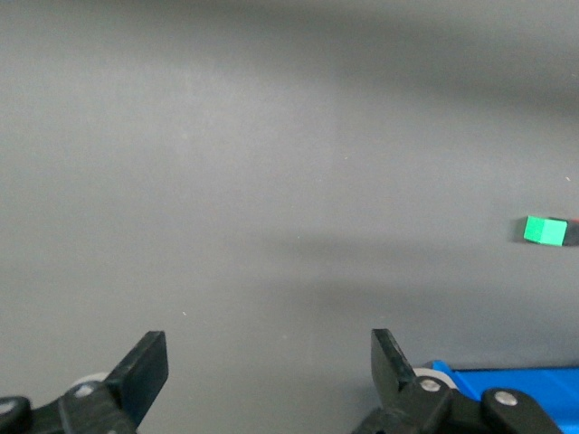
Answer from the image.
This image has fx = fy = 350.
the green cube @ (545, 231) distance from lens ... 516 mm
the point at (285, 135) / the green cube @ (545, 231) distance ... 410 mm
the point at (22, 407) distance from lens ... 97 mm
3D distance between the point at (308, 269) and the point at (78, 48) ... 444 mm
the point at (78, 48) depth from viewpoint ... 469 mm
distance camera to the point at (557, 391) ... 515 mm
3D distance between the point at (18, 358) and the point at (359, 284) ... 537 mm
